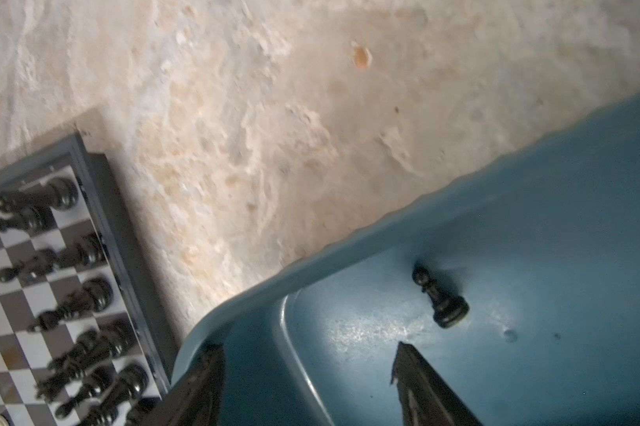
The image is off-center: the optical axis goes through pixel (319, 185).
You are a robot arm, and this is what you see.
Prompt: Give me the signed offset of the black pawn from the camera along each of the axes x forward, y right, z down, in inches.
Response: 4.6, 2.3, 1.5

